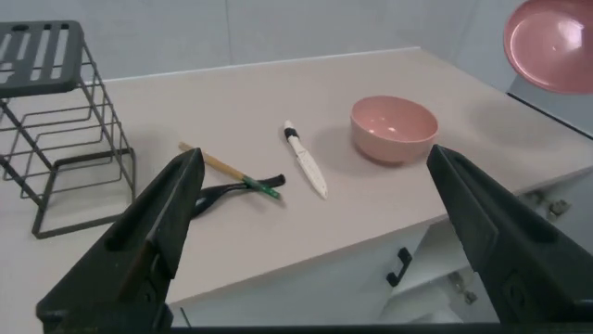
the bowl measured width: 0.143 m
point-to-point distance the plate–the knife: 0.440 m
